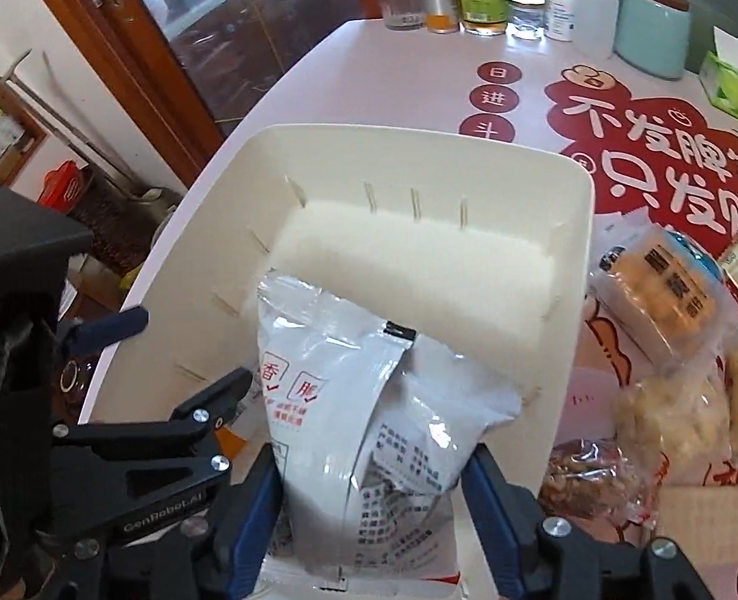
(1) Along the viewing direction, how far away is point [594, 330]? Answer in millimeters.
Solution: 235 millimeters.
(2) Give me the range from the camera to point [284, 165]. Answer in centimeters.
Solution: 29.2 centimeters.
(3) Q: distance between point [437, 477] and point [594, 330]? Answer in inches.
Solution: 7.8 inches.
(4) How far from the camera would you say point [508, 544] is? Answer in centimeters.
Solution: 6.6 centimeters.
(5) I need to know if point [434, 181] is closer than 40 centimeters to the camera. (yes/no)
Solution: Yes.
